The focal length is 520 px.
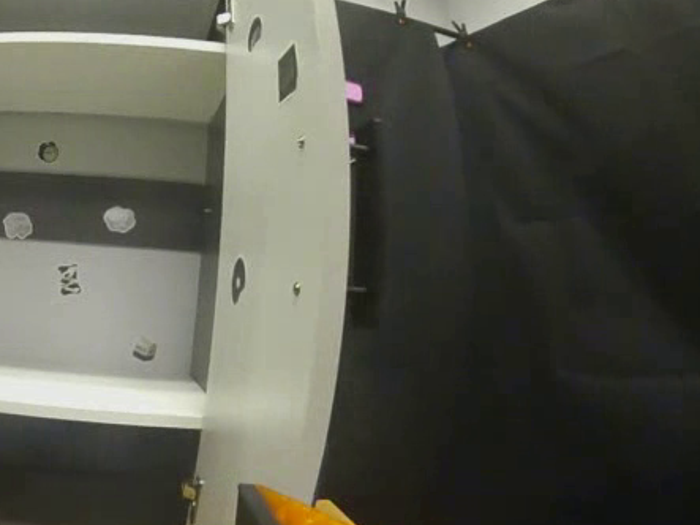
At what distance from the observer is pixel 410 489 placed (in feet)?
3.65

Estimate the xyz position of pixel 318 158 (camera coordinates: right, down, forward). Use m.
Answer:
(-0.016, -0.069, 0.299)

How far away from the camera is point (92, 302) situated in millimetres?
721

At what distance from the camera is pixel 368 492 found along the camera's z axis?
3.484ft

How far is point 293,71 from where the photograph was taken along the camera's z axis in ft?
1.12

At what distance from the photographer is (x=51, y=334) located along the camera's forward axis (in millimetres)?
684

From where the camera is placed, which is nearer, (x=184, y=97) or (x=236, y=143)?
(x=236, y=143)

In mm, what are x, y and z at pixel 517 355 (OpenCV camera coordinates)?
(411, 220, 1124)

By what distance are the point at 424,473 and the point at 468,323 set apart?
405mm

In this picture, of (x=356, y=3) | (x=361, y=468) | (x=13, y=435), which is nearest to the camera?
(x=13, y=435)

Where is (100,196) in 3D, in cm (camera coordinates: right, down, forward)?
(-39.6, -12.7, 73.7)

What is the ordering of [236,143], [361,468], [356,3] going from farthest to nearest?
[356,3] > [361,468] > [236,143]

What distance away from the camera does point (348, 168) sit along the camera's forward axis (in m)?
0.29

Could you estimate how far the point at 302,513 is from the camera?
0.13 meters

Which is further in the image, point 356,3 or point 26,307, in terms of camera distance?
point 356,3

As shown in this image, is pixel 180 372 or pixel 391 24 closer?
pixel 180 372

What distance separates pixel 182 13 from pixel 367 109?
58.3 cm

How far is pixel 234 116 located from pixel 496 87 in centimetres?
99.9

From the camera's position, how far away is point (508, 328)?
115.3cm

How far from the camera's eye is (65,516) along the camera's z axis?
48.6cm

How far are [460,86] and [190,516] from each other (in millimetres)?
1330

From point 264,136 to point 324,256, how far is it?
0.572 feet

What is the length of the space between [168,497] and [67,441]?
0.20 metres
